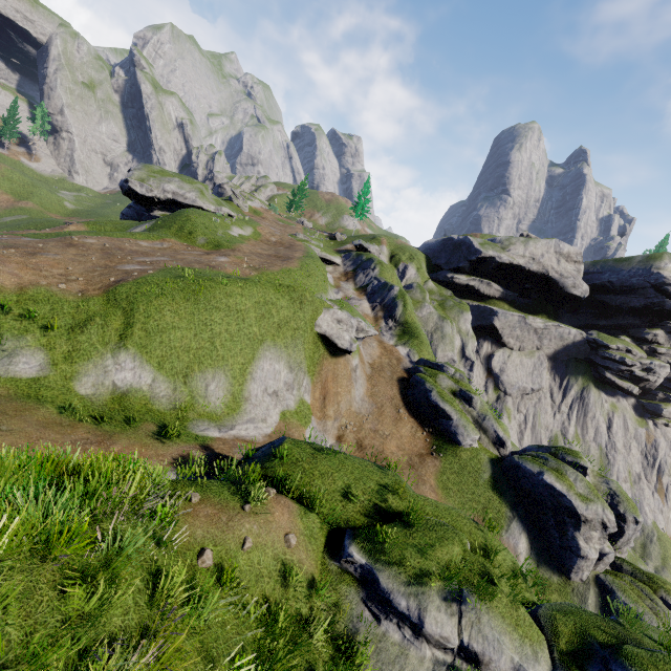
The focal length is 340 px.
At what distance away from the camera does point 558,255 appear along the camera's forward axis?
2136 inches

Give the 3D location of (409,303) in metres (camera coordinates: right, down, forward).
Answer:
(7.77, -3.36, 35.25)

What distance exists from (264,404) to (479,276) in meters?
48.4

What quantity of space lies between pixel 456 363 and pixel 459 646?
37.7m

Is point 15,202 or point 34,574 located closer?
point 34,574

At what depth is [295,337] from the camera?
20.8 metres

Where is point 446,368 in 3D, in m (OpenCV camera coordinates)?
(8.91, 2.66, 27.02)

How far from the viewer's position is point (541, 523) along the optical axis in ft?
63.8

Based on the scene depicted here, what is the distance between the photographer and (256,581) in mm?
7273

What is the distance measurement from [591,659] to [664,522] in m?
60.6

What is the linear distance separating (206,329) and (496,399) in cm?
4684

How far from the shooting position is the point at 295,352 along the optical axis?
2073 centimetres

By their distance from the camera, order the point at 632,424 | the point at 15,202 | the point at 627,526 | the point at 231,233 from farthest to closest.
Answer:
the point at 15,202
the point at 632,424
the point at 231,233
the point at 627,526

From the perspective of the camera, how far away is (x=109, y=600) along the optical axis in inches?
186

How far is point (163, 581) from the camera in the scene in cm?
525

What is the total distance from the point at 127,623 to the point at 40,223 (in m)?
61.7

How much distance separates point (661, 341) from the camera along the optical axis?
174ft

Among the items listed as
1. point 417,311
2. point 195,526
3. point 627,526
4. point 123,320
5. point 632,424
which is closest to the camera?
point 195,526

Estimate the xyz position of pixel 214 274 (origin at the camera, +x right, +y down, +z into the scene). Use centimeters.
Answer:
(-760, -385, 2105)

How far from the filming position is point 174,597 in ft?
18.0

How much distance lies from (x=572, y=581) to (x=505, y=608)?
48.4 ft

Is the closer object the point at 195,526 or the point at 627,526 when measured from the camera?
the point at 195,526

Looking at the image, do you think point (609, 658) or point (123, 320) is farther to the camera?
point (123, 320)
